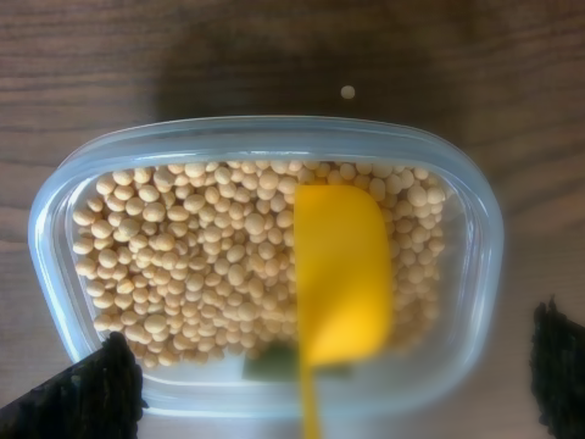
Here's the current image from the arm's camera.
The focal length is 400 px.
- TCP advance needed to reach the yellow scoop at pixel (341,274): 4.1 cm
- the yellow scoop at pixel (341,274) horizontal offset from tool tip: right: 0.7 cm
